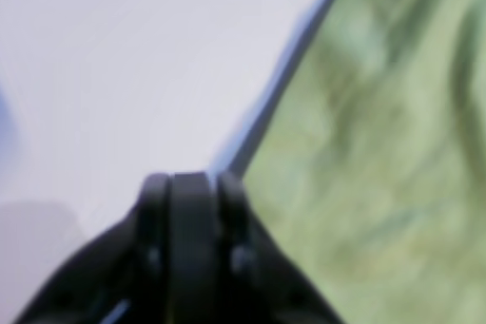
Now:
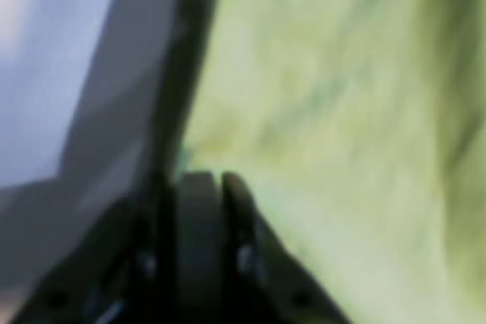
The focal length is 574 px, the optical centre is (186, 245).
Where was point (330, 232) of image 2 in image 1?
out of view
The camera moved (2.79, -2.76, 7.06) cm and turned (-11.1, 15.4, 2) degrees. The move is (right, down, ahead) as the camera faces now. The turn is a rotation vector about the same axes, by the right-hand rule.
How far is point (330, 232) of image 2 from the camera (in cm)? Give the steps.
Match in image 1: out of view, so can't triangulate
Depth ≈ 14.9 cm
